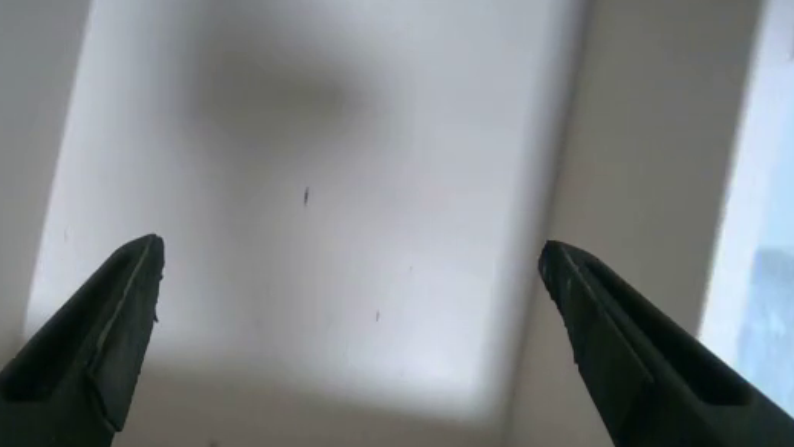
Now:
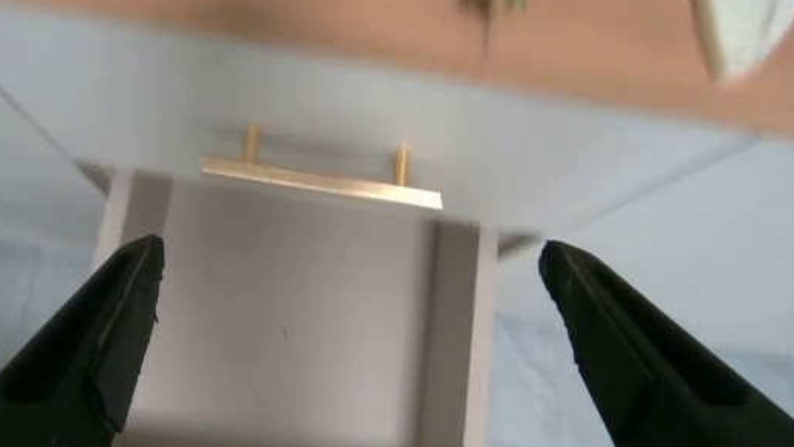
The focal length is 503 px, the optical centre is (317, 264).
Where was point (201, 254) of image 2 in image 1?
[154, 53]
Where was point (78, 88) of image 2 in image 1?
out of view
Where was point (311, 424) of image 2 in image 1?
[331, 353]
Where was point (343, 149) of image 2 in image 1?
out of view
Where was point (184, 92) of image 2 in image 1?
out of view
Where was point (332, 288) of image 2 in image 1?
[380, 131]
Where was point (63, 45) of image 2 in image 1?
out of view
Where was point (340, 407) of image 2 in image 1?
[380, 329]
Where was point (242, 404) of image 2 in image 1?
[218, 315]
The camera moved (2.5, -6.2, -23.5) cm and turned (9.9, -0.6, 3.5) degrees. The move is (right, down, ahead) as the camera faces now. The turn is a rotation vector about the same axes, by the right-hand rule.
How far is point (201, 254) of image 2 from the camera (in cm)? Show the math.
In image 1: (154, 53)
Lens distortion: small
With the camera's turn undone = (154, 53) rotated by (-9.9, 0.6, -3.5) degrees = (159, 159)
Parallax in y = 159 - 254 = -95 px
Pixels from centre = 159 - 264 = -105 px
Depth = (focal length · move down - pixels from centre · move ahead) / parallax = (503 · (-6.2) - (-105) · (-23.5)) / (-95) = (-3118.6 - 2467.5) / (-95) = -5586.1 / (-95) = 58.8 cm
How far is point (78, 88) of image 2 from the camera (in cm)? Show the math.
In image 1: out of view, so can't triangulate
Depth by eye ≈ 27.8 cm
